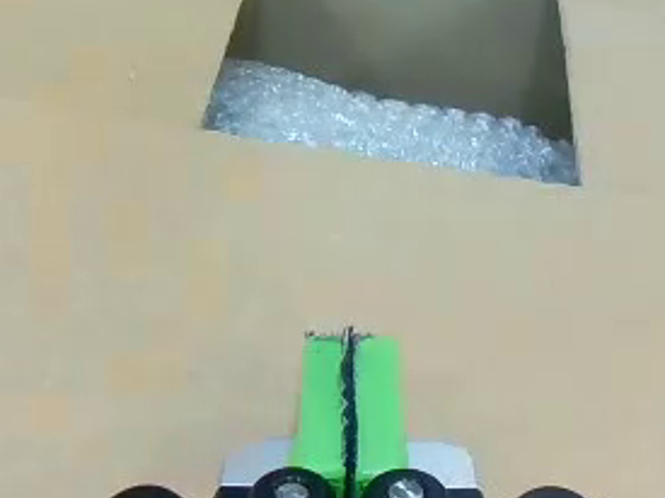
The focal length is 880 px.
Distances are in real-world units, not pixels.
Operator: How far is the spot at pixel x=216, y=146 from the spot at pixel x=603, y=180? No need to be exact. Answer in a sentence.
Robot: distance from the spot at pixel x=216, y=146 to the spot at pixel x=603, y=180 is roughly 11 cm
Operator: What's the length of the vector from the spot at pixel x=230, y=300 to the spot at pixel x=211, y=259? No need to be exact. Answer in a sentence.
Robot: As the crow flies, the spot at pixel x=230, y=300 to the spot at pixel x=211, y=259 is 1 cm.
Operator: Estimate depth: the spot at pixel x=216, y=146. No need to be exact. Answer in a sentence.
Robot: The spot at pixel x=216, y=146 is at a depth of 20 cm.
